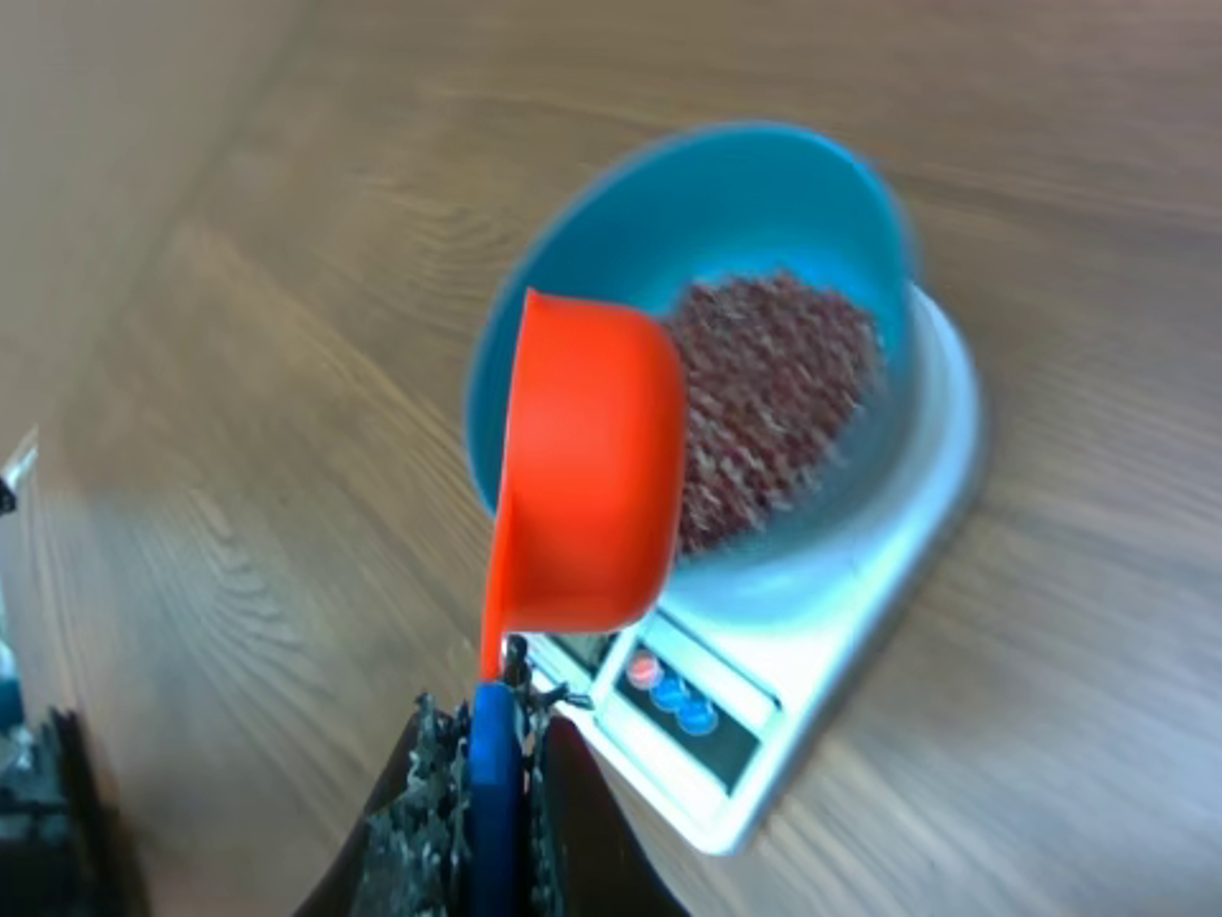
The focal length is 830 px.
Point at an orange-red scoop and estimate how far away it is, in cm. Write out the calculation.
Location: (586, 523)
Edge pixels: (573, 630), (611, 306)
Size in pixels = √((611 − 573)² + (630 − 306)²) = 326 px
Actual size ≈ 5.5 cm
Depth = focal length × actual size / size in pixels = 830 × 5.5 / 326 = 14.0 cm
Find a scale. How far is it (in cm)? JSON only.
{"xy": [711, 683], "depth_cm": 30.7}
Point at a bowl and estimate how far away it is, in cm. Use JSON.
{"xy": [744, 199], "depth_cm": 31.3}
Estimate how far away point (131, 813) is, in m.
0.550
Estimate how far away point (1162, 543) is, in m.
0.255
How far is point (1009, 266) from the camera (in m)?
0.318
